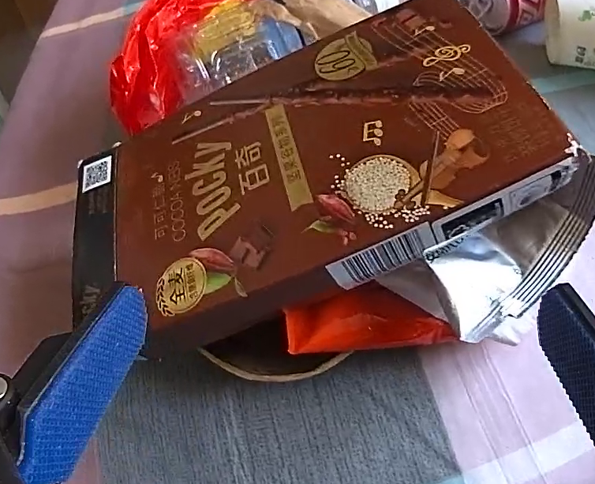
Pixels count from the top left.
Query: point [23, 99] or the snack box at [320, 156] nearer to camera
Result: The snack box at [320, 156] sits closer.
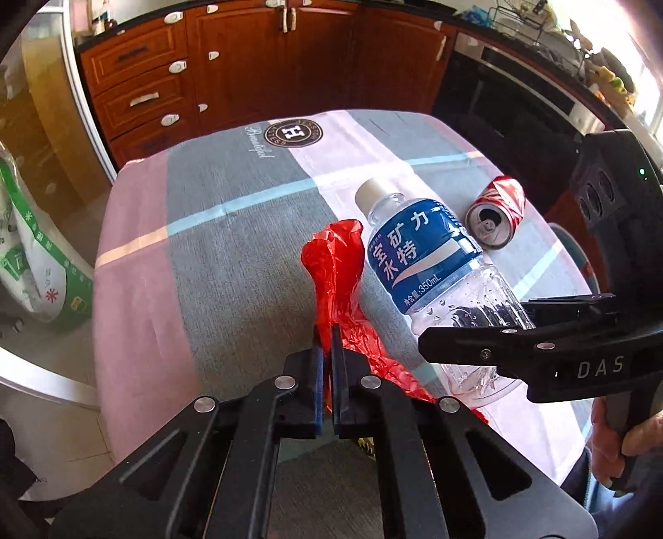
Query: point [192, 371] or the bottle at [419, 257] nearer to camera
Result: The bottle at [419, 257] sits closer.
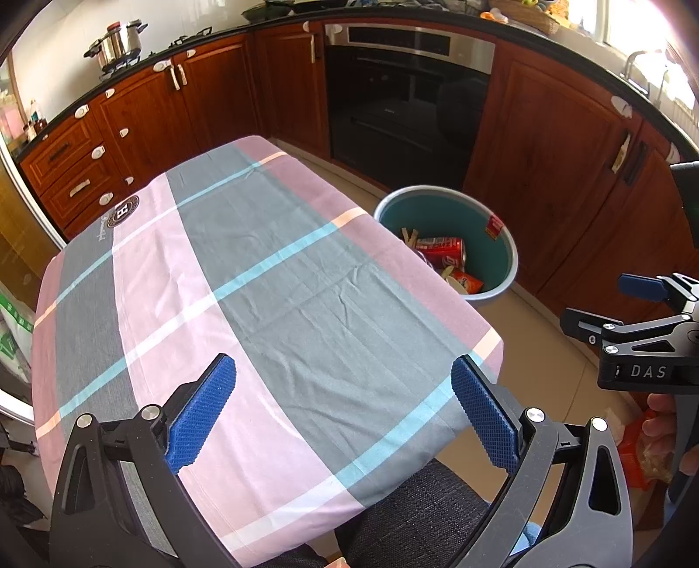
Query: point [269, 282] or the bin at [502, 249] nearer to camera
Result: Point [269, 282] sits closer.
